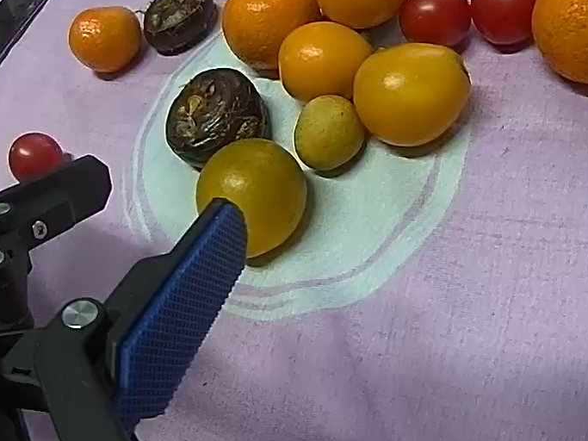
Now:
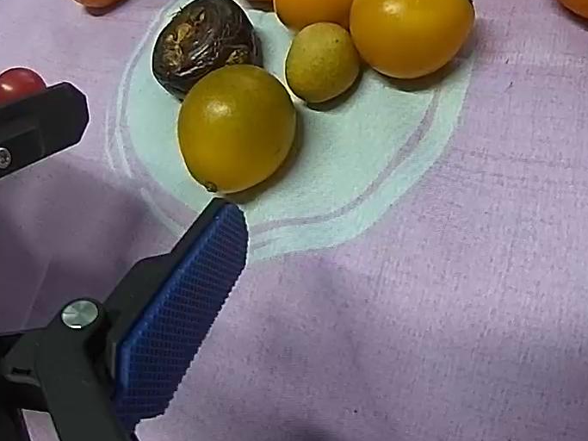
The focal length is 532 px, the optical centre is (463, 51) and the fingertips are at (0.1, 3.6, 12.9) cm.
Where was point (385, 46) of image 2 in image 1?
[387, 117]
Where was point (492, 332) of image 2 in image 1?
[494, 380]
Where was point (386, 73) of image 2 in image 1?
[388, 142]
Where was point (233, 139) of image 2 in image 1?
[249, 210]
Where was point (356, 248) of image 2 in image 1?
[368, 306]
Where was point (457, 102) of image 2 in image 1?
[457, 168]
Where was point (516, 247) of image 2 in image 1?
[515, 302]
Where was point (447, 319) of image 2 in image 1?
[453, 369]
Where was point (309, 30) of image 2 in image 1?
[315, 103]
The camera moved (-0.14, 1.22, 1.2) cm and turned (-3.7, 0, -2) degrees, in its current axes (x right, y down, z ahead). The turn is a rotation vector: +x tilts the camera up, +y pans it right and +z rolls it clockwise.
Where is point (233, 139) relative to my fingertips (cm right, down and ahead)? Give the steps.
Same point in image 1: (249, 210)
Lens distortion: too large to triangulate
Depth by eye ≈ 14.5 cm
Right of the camera ≈ -6.8 cm
Down from the camera ≈ 2.6 cm
Offset = (right, down, depth) - fingertips = (-6.8, 2.6, 14.5) - (0.1, 3.6, 12.9) = (-6.9, -1.0, 1.6) cm
Would closing now pinch that exact spot? no
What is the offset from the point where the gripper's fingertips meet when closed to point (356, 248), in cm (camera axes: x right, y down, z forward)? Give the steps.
Same point in image 1: (368, 306)
Lens distortion: too large to triangulate
Depth by eye ≈ 14.5 cm
Right of the camera ≈ -3.1 cm
Down from the camera ≈ 5.7 cm
Offset = (right, down, depth) - fingertips = (-3.1, 5.7, 14.5) - (0.1, 3.6, 12.9) = (-3.2, 2.1, 1.6) cm
Would closing now pinch that exact spot? no
